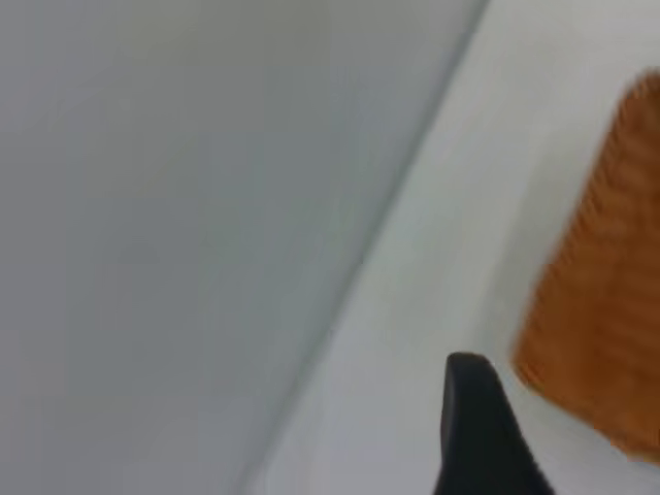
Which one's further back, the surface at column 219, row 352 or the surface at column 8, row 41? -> the surface at column 219, row 352
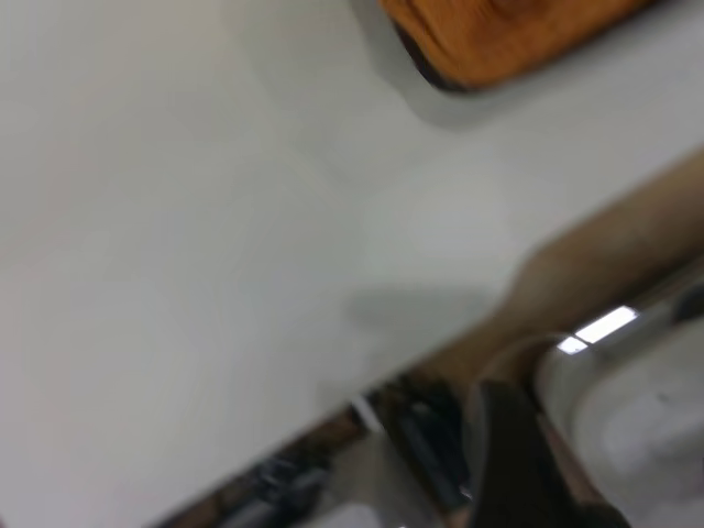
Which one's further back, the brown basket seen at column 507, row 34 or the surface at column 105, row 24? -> the surface at column 105, row 24
